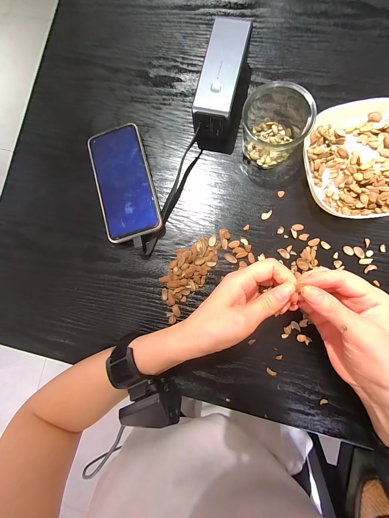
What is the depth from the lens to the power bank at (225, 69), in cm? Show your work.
Edges: (234, 17), (206, 131)
Physical size parallel to the image plane ≈ 15.4 cm
Size in the image = √((234 − 206)² + (131 − 17)²) = 117 px
Focal length ≈ 210 px
Distance from the camera = focal length × physical size ÷ size in the image = 210 × 15.4 ÷ 117 = 27.6 cm
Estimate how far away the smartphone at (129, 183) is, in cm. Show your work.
Edges: (112, 129), (137, 239)
Physical size parallel to the image plane ≈ 15.4 cm
Size in the image = √((137 − 112)² + (239 − 129)²) = 113 px
Distance from the camera = focal length × physical size ÷ size in the image = 210 × 15.4 ÷ 113 = 28.6 cm
